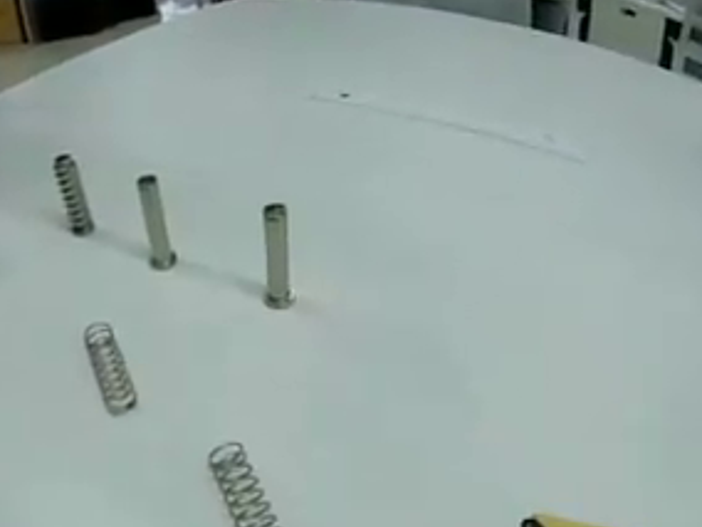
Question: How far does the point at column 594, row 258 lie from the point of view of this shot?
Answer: about 13.4 inches

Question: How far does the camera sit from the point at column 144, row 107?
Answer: about 20.3 inches

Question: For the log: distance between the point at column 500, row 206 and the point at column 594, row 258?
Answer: about 3.2 inches

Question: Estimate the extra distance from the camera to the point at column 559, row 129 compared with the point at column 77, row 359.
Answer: about 11.0 inches

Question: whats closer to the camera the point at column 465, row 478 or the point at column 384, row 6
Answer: the point at column 465, row 478

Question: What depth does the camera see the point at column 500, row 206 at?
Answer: about 15.1 inches

